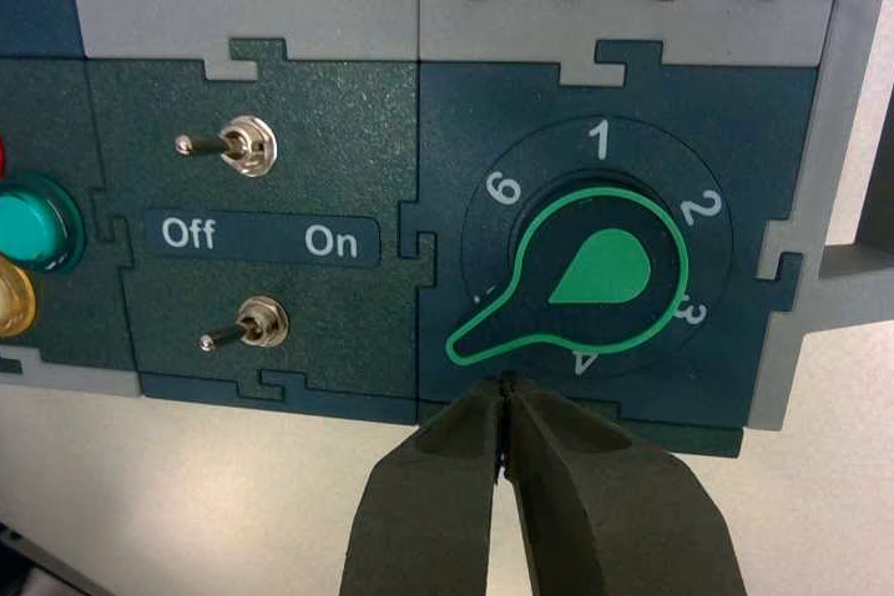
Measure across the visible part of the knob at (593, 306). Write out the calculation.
Actual span: about 3.9 cm
Edges: (515, 252), (645, 342)
Span in the image = sqrt((645 - 515)^2 + (342 - 252)^2) = 158 px
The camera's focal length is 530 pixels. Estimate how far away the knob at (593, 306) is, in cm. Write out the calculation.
Depth = focal length * actual span / span in the image = 530 * 3.9 / 158 = 13.1 cm
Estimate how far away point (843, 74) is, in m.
0.126
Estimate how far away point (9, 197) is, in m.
0.158
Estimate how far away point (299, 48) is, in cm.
14.2
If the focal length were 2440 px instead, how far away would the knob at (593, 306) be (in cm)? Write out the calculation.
Depth = focal length * actual span / span in the image = 2440 * 3.9 / 158 = 60.2 cm
